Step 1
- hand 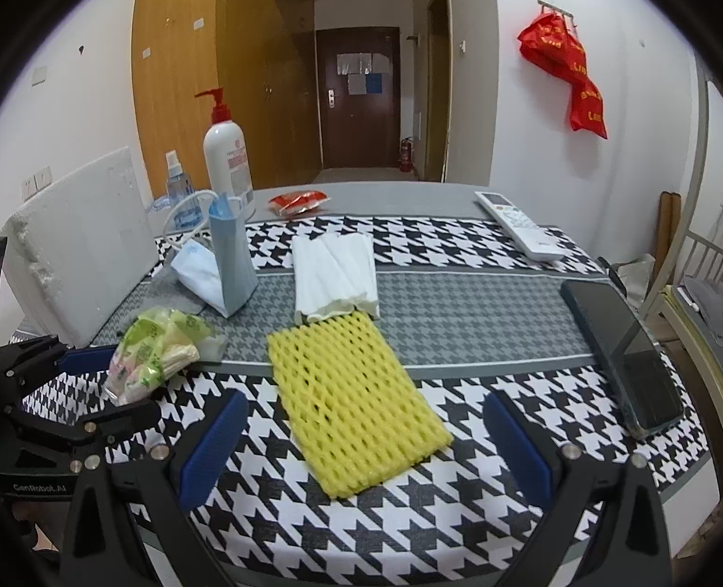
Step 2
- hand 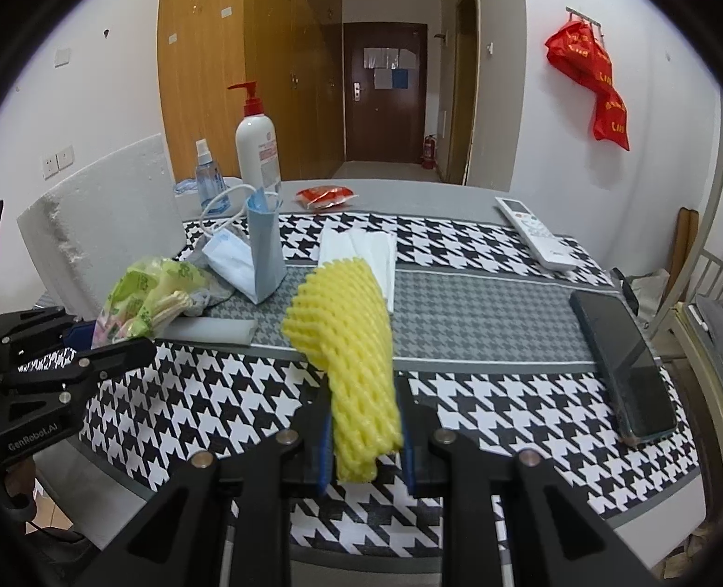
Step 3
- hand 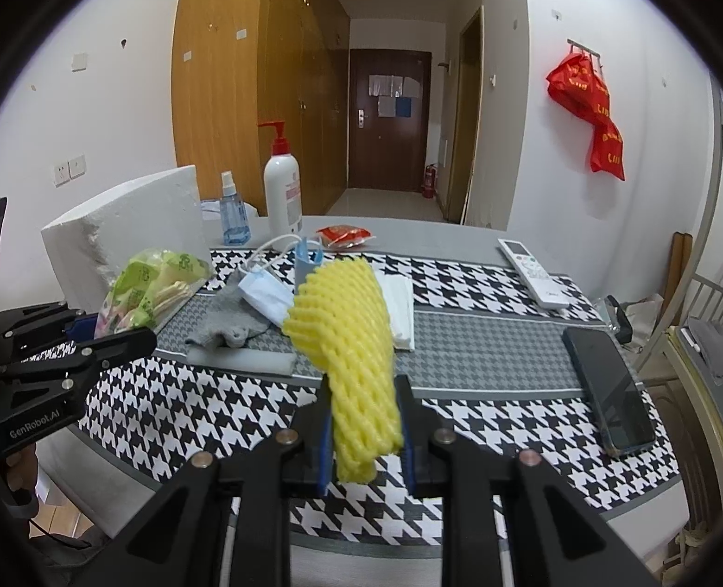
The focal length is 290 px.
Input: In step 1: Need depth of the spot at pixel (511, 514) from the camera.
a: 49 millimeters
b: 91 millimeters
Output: b
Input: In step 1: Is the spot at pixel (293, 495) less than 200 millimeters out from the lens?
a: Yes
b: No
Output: a
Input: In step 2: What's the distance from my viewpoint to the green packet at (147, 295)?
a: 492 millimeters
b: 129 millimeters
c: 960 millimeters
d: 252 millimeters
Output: b
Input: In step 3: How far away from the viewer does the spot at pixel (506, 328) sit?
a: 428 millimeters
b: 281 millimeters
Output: b
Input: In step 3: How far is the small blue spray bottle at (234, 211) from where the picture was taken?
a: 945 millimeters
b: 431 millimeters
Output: b
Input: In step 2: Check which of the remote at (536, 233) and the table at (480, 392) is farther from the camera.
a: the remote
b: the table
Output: a
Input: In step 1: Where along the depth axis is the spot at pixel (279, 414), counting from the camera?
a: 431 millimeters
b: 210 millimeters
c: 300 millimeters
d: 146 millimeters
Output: d
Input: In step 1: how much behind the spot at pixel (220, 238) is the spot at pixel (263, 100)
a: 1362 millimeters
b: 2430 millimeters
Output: a
